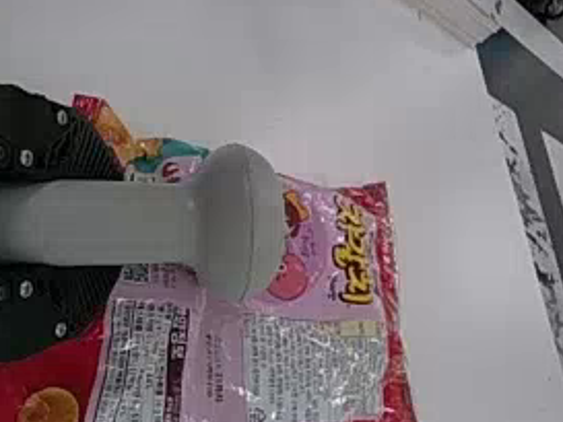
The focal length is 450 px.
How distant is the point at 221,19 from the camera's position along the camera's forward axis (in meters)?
0.355

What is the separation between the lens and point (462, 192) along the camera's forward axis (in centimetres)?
49.6

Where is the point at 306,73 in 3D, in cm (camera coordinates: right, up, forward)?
(2.1, 12.2, 39.9)

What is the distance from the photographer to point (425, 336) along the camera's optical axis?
37.3 cm

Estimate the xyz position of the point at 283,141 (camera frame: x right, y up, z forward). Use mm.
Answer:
(1, 54, 348)

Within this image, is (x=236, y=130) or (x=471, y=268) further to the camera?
(x=471, y=268)

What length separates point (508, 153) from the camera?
261.2 centimetres

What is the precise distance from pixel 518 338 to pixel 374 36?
1.160 ft

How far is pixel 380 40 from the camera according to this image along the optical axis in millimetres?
508

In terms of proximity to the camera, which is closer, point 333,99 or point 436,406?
point 436,406

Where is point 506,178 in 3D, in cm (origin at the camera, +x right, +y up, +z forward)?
(28.3, 4.2, 58.1)

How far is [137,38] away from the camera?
29.5cm

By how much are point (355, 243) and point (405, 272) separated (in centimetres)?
12.0

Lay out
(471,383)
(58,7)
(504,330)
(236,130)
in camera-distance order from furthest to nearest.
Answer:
(504,330) → (471,383) → (236,130) → (58,7)

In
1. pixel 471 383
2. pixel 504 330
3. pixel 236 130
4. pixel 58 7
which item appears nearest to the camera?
pixel 58 7

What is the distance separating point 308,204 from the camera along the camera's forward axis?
272 mm

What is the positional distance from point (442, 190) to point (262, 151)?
229 mm

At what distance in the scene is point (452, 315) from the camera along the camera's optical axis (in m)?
0.406

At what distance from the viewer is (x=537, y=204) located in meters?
2.625

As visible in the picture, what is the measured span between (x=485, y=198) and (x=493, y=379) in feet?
0.677

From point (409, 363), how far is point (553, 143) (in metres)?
3.396

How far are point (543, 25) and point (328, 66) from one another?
14.961 ft

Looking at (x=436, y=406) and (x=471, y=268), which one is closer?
(x=436, y=406)
